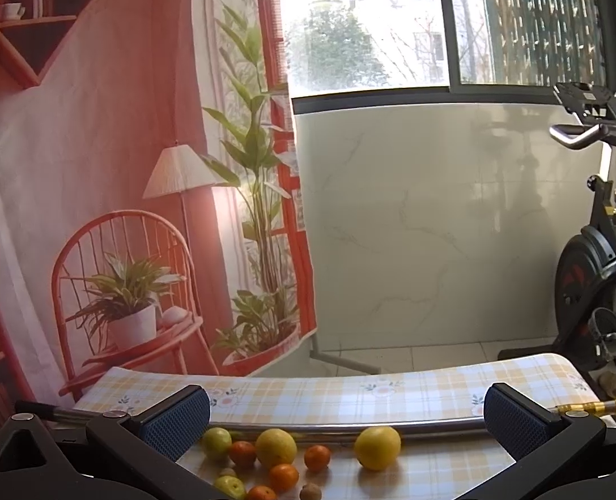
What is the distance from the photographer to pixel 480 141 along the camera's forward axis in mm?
1471

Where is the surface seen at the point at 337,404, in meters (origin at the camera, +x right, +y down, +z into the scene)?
(0.045, 0.247, 0.650)

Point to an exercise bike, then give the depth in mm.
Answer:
(599, 282), 1028 mm

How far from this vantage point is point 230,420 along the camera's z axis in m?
0.637

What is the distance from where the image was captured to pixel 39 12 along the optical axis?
2.287 feet

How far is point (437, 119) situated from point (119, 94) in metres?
1.095

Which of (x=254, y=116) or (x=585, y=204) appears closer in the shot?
(x=254, y=116)

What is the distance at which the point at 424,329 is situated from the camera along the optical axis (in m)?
1.663

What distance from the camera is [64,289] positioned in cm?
84.3

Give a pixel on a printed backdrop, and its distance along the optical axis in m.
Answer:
[82,147], 0.852 m

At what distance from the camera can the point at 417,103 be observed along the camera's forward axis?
1.481 meters

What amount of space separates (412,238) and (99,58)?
1.234m

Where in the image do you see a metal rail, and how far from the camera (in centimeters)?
(343,430), 54.5 centimeters

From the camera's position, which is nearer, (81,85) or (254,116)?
(81,85)

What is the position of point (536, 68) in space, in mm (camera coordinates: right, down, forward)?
(951, -805, 1504)

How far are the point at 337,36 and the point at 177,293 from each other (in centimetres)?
116.0

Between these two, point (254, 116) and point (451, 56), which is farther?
point (451, 56)

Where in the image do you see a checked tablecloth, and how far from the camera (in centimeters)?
[343,396], 67.1 centimeters

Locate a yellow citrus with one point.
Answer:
[378, 448]

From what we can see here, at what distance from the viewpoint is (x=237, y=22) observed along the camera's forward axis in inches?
45.92

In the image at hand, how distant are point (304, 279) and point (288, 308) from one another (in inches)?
4.87

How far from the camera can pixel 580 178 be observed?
4.693 feet
